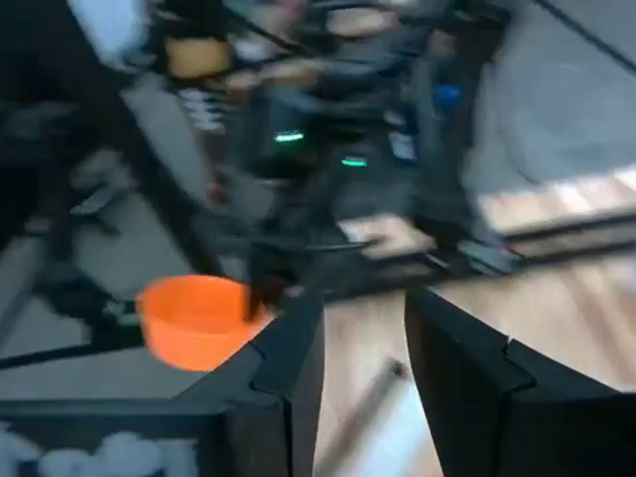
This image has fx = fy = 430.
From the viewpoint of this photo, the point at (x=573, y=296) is 0.59 m away.
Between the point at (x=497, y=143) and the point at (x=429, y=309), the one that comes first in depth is the point at (x=429, y=309).
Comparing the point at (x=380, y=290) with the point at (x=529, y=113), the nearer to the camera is the point at (x=380, y=290).
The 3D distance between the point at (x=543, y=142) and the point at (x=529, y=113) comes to 0.30 m.
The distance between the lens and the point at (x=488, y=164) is 2.11 m.
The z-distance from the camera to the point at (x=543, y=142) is 2.14 m.
